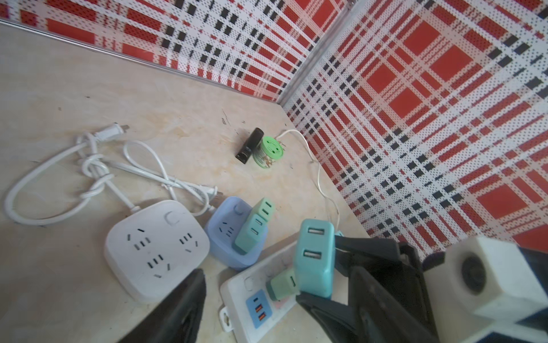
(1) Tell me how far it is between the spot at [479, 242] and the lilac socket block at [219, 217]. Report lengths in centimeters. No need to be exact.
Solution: approx. 30 cm
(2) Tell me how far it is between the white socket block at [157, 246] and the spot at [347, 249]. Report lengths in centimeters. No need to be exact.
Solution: approx. 22 cm
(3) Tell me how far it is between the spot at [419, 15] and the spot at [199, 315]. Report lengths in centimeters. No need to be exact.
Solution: approx. 86 cm
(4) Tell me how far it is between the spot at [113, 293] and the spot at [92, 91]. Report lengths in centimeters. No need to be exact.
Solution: approx. 31 cm
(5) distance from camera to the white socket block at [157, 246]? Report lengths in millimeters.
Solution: approx. 236 mm
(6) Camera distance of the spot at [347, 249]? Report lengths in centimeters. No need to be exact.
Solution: approx. 17 cm
